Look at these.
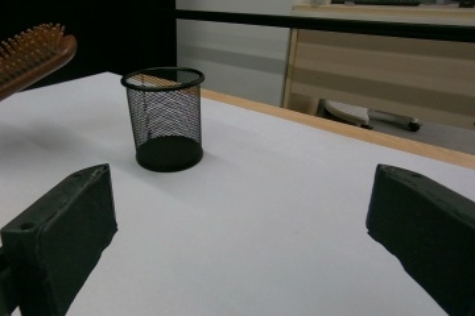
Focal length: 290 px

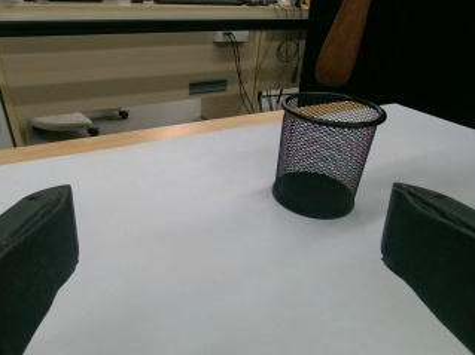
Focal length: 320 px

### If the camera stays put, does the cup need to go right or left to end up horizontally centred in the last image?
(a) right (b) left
b

